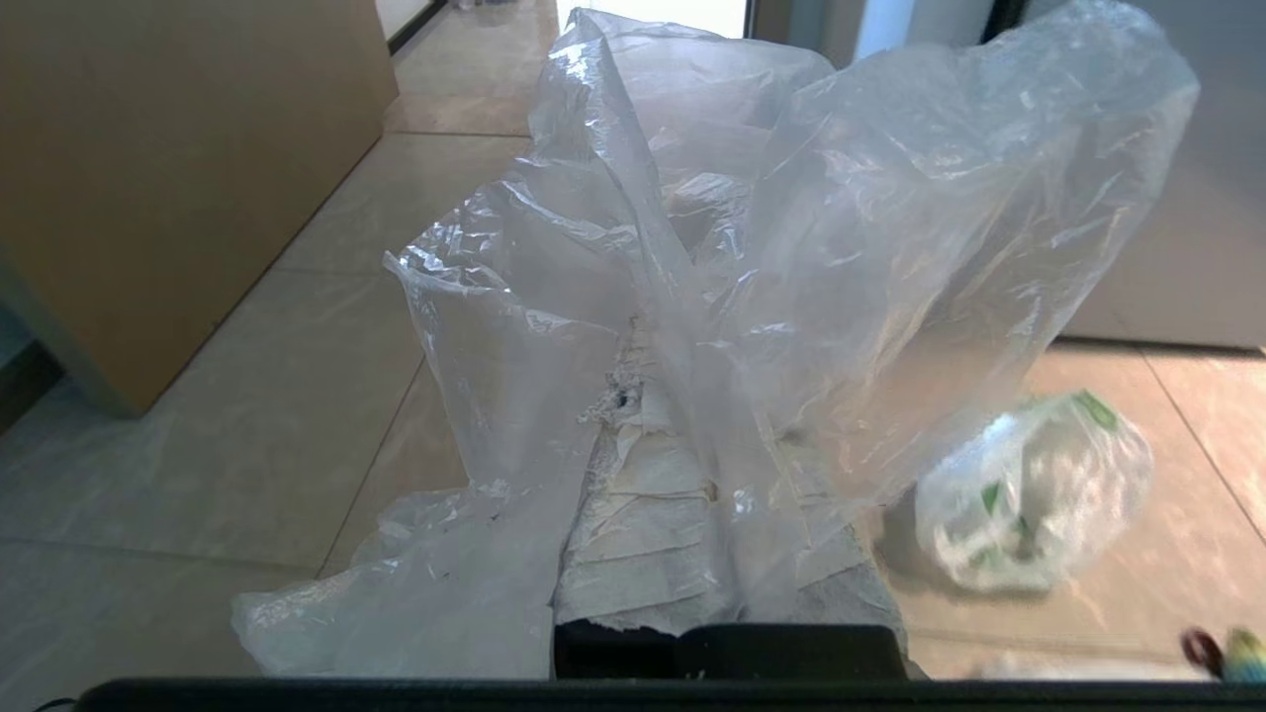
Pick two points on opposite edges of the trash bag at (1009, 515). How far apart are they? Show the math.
True span ~ 29.0 cm
Opposite edges: (942, 567), (1130, 424)
Span in the image = sqrt((1130 - 942)**2 + (567 - 424)**2) = 236 px
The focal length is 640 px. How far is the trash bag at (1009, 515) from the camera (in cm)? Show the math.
Depth = focal length * true span / span in the image = 640 * 29.0 / 236 = 78.6 cm
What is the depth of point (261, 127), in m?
1.208
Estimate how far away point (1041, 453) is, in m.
0.763
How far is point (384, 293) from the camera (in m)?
1.200
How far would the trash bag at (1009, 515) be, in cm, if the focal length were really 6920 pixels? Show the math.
Depth = focal length * true span / span in the image = 6920 * 29.0 / 236 = 850.3 cm
